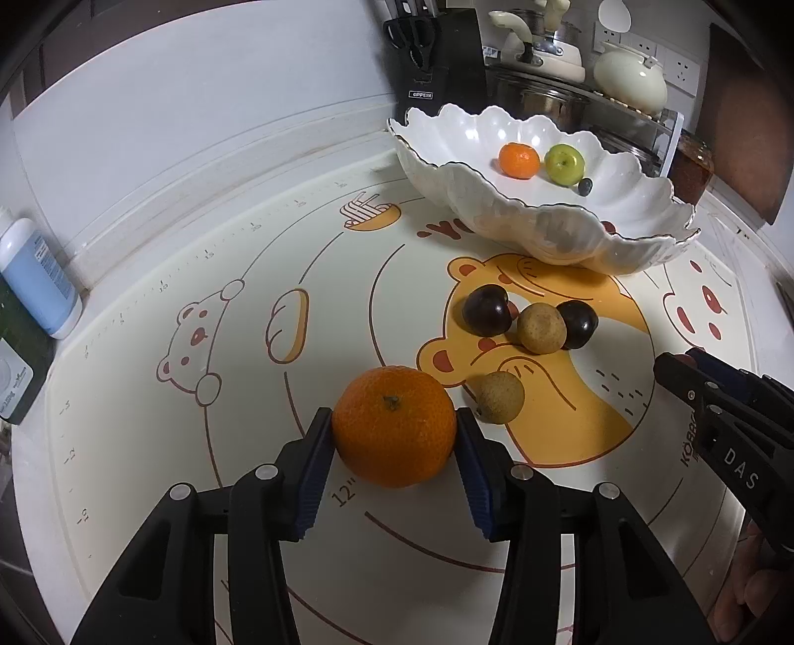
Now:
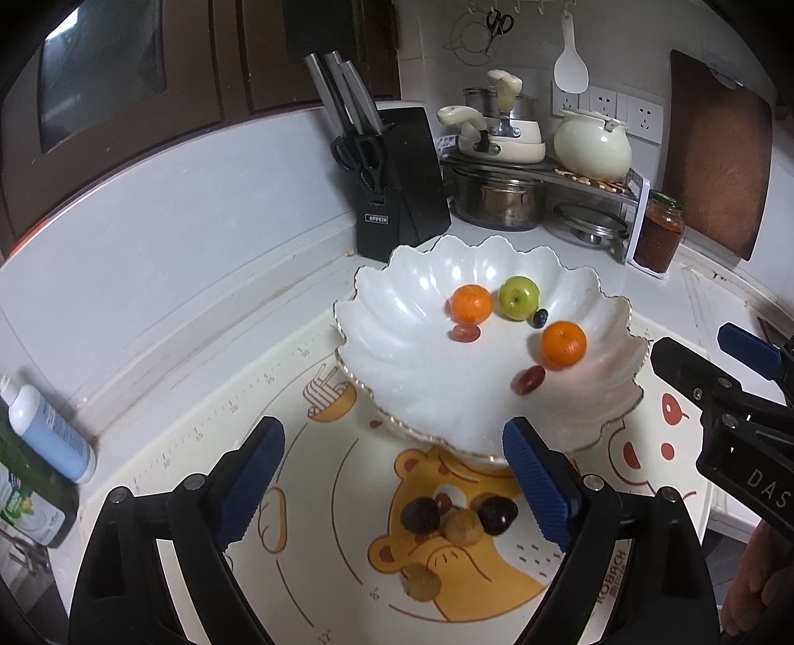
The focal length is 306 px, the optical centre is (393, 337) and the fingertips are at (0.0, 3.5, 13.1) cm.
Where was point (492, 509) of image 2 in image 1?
[570, 314]
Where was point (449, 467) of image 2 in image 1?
[511, 277]
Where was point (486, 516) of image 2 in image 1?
[566, 318]
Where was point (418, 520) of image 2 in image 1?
[486, 310]
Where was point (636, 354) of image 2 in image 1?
[682, 216]
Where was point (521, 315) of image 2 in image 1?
[567, 179]
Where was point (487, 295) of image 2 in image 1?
[535, 154]
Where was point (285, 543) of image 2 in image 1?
[300, 349]
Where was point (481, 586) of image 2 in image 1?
[564, 416]
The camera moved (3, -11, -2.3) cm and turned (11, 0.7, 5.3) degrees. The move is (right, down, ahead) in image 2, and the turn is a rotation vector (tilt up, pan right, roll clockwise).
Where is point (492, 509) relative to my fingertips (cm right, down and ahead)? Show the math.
In image 1: (570, 314)
Lens distortion: too large to triangulate
Estimated depth: about 17.1 cm
Right of the camera: about 6.5 cm
Down from the camera: about 11.4 cm
From the fingertips = (right, down, depth) - fingertips = (6.5, 11.4, 17.1) - (0.0, 3.5, 13.1) = (6.5, 7.9, 4.0) cm
If I closed now, would that point be between the fingertips? no
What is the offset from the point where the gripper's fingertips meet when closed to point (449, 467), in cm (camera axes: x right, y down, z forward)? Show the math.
In image 1: (511, 277)
Lens distortion: too large to triangulate
Estimated depth: about 21.9 cm
Right of the camera: about 4.4 cm
Down from the camera: about 10.1 cm
From the fingertips = (right, down, depth) - fingertips = (4.4, 10.1, 21.9) - (0.0, 3.5, 13.1) = (4.4, 6.6, 8.8) cm
If I closed now, would that point be between the fingertips? no
